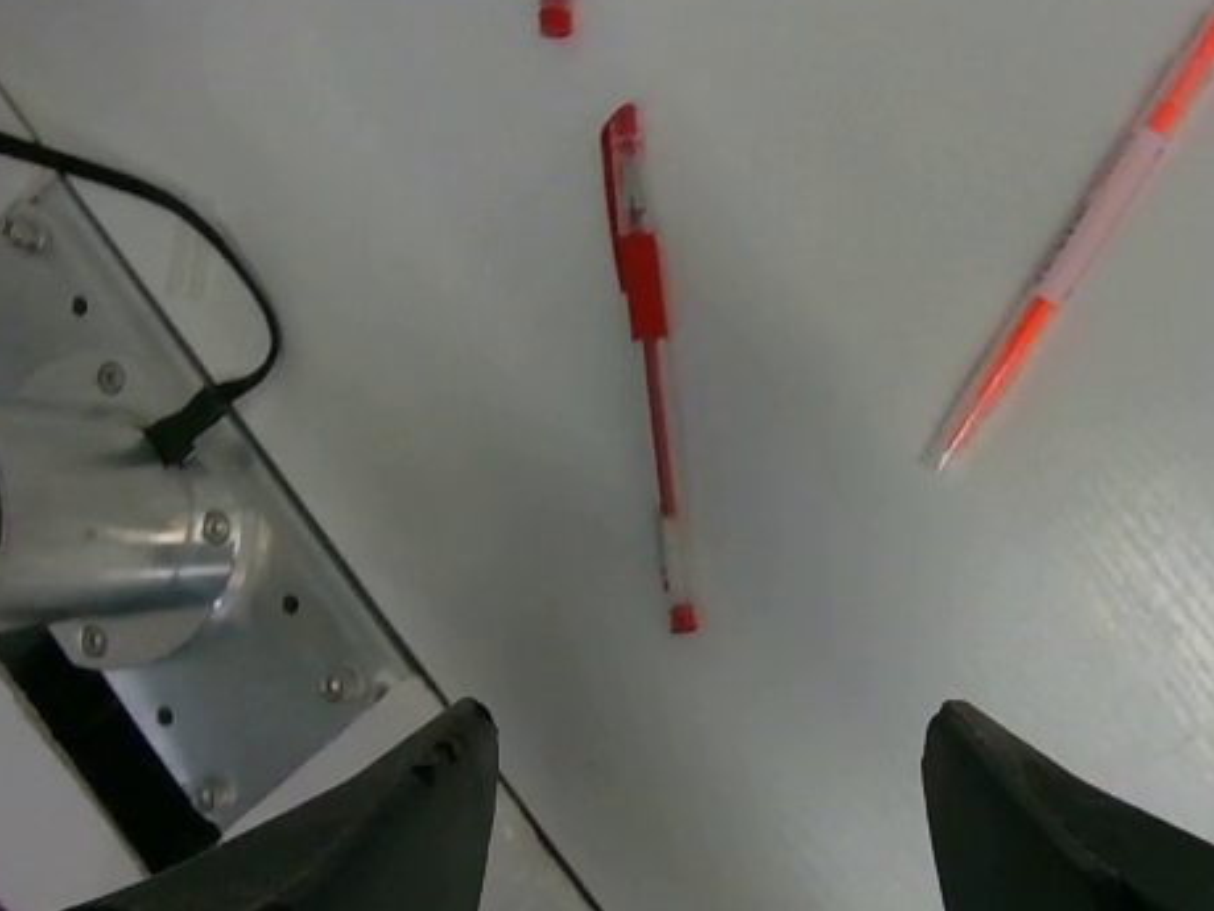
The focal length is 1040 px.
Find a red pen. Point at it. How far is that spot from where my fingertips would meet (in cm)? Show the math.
Where the fingertips would meet: pixel (708, 724), depth ≈ 14.9 cm
Red pen: pixel (618, 143), depth ≈ 28.9 cm
Forward = object depth - fingertip depth = 28.9 - 14.9 = 14.0 cm
Right of the fingertips ≈ -2.7 cm
Down from the fingertips ≈ -14.0 cm
Distance = √(forward² + right² + down²) = √(14.0² + (-2.7)² + (-14.0)²) = 20.0 cm
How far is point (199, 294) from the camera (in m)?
0.327
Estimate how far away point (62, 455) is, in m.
0.269
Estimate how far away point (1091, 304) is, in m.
0.270
